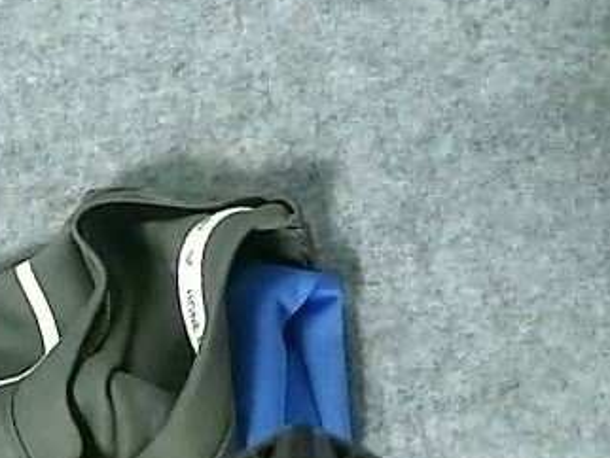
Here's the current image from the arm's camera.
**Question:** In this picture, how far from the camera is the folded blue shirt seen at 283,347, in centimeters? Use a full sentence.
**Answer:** The folded blue shirt seen at 283,347 has a depth from the camera of 25.5 centimeters.

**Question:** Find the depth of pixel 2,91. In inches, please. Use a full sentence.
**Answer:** The z-distance from the camera to pixel 2,91 is 13.0 inches.

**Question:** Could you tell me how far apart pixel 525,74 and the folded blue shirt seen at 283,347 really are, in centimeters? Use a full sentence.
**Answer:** As the crow flies, pixel 525,74 to the folded blue shirt seen at 283,347 is 11.8 centimeters.

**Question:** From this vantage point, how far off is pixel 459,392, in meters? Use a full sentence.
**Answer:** Pixel 459,392 has a depth from the camera of 0.274 meters.

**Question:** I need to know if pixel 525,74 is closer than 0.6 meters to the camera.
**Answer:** yep

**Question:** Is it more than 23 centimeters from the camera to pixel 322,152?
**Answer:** yep

